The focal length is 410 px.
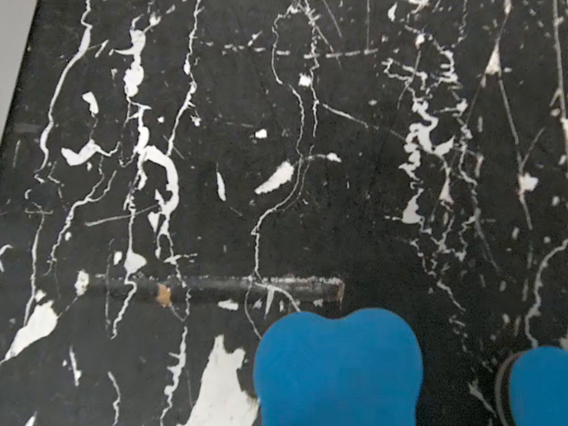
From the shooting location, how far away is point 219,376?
13.4 cm

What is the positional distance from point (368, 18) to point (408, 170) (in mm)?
59

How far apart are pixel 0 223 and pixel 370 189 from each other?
5.75 inches

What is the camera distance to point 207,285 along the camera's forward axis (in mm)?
144

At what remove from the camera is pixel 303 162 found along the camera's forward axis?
14.6cm

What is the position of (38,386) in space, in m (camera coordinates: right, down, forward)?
(-0.083, 0.057, 0.153)

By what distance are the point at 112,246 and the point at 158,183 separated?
0.027m

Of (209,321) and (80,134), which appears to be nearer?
(209,321)

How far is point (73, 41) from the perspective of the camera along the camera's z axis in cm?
19.5

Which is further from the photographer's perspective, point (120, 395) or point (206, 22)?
point (206, 22)

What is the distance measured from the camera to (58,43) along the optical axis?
19.7 centimetres

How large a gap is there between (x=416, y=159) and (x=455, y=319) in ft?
0.164

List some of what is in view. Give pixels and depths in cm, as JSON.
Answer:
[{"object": "blue eraser", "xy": [336, 382], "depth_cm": 9.7}]

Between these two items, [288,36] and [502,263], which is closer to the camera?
[502,263]

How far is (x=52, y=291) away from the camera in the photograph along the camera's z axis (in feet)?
0.533

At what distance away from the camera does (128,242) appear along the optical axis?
158mm

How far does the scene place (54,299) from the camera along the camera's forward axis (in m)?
0.161

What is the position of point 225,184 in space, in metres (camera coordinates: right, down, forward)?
(-0.020, -0.009, 0.153)
